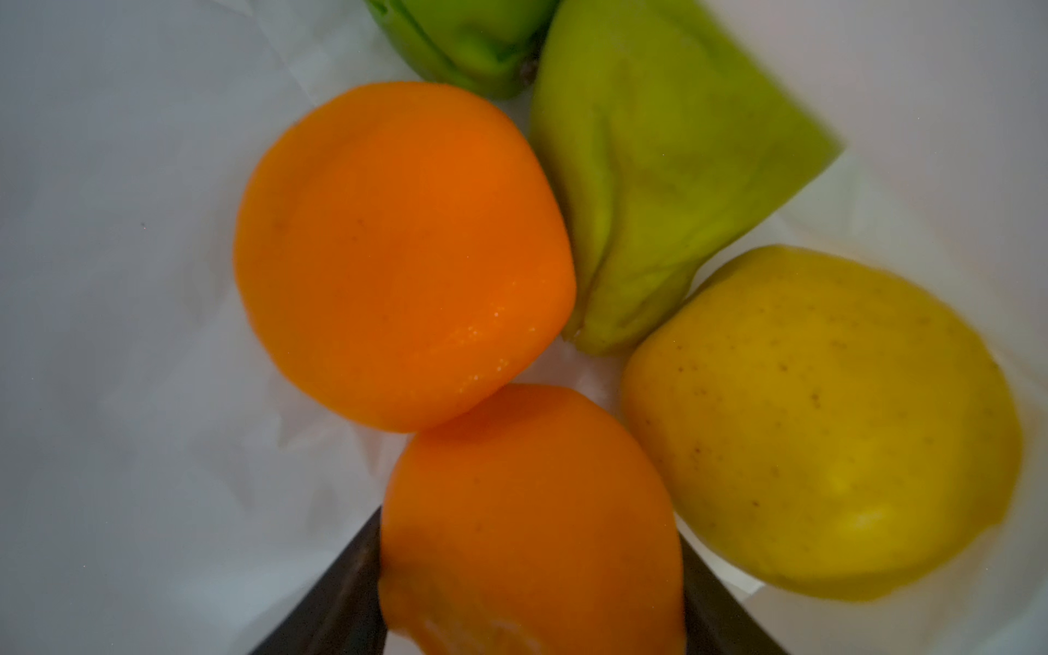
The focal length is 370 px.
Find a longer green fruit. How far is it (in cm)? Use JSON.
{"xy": [674, 146], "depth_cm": 6.7}
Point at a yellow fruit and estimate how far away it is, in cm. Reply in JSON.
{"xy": [820, 410], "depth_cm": 6.8}
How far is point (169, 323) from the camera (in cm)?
10.9
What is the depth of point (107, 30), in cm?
10.5
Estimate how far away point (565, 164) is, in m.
0.08
